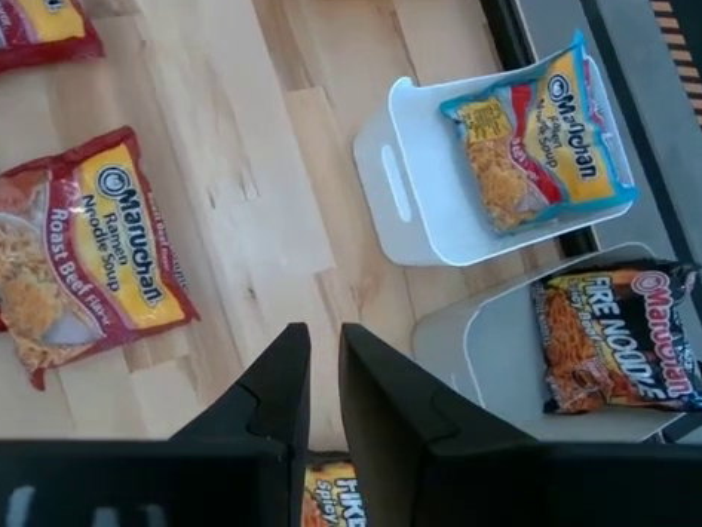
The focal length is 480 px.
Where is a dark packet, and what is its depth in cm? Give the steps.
Position in the image: (624, 342)
Edge pixels: (617, 264), (634, 407)
Apparent span = sqrt((634 - 617)**2 + (407 - 264)**2) = 144 px
Real span ~ 11.3 cm
Distance from the camera = focal length * real span / apparent span = 480 * 11.3 / 144 = 37.7 cm
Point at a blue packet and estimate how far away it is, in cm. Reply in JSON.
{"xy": [535, 134], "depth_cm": 38.4}
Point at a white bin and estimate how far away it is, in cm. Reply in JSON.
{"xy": [416, 230], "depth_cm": 34.1}
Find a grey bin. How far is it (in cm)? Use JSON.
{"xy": [490, 349], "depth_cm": 41.5}
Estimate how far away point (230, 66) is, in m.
0.387
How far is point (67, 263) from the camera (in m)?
0.302
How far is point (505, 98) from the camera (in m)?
0.397
